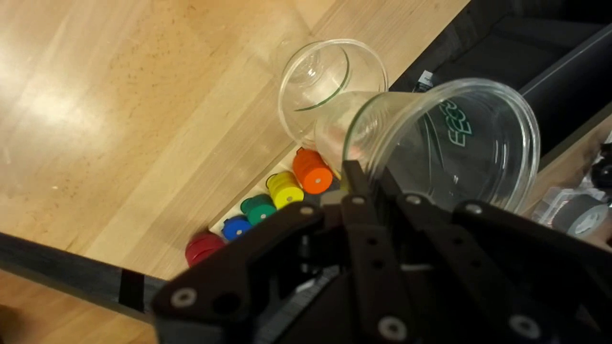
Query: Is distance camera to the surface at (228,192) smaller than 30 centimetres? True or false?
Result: False.
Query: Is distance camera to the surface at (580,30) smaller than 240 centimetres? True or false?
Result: True.
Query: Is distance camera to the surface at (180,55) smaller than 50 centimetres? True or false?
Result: True.
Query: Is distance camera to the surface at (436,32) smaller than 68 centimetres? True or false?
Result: True.
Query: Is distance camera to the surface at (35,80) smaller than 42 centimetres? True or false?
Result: True.
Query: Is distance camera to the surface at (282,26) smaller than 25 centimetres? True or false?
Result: False.
